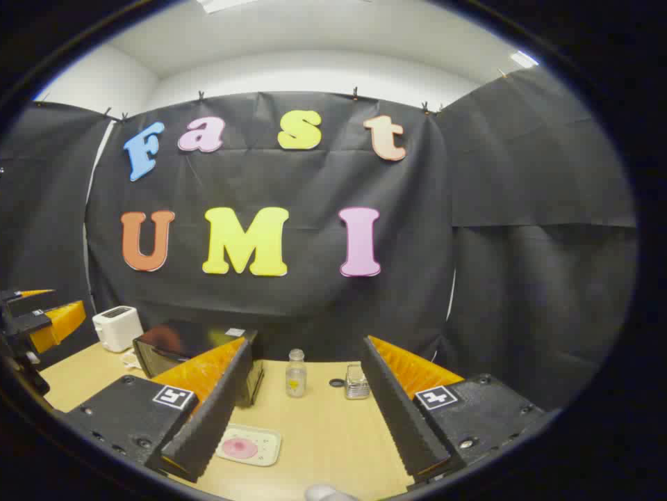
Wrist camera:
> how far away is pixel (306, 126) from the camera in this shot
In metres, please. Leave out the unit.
0.888
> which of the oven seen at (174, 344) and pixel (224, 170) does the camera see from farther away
pixel (224, 170)
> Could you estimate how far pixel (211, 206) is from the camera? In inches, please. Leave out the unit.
31.8
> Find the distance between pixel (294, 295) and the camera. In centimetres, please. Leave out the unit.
84.6
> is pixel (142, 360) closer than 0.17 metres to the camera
nope
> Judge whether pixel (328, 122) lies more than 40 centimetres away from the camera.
yep
